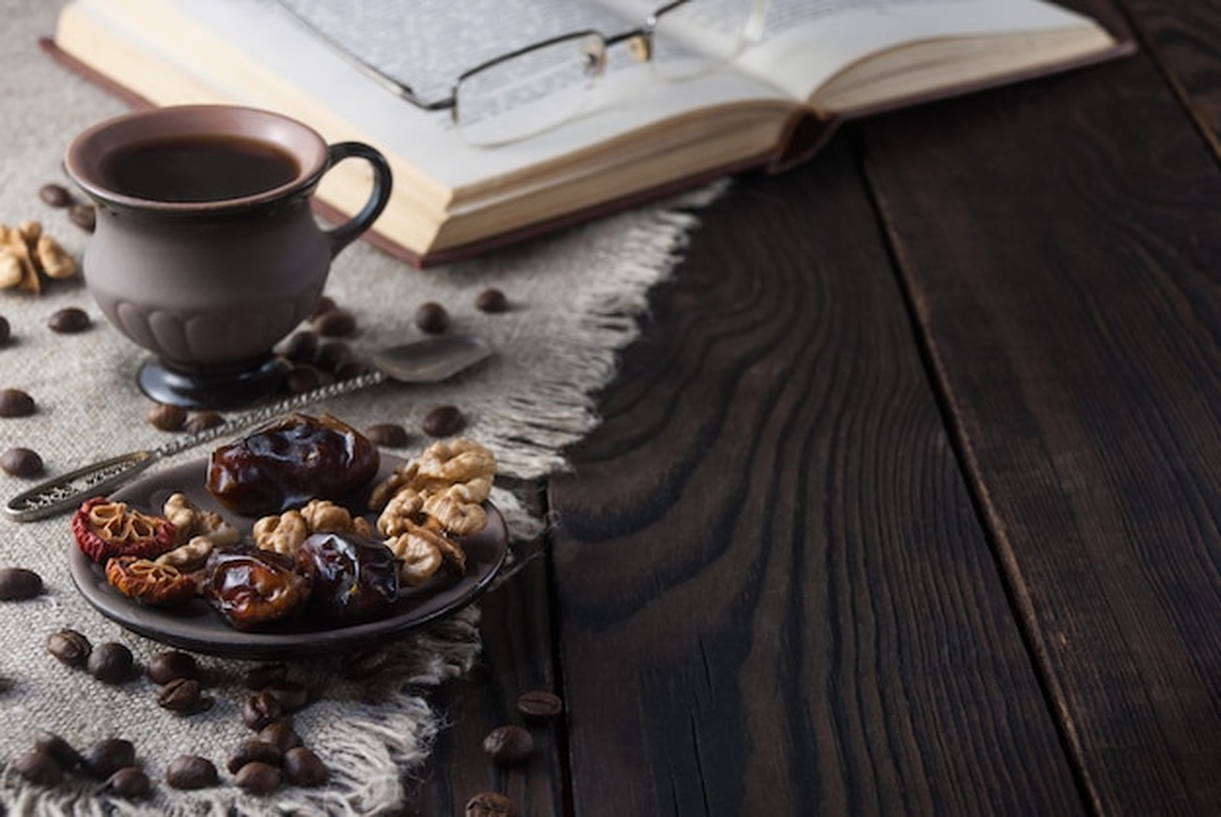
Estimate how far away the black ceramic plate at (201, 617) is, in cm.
74.8
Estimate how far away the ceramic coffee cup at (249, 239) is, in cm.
87.3
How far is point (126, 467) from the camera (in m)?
0.88
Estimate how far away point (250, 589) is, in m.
0.74
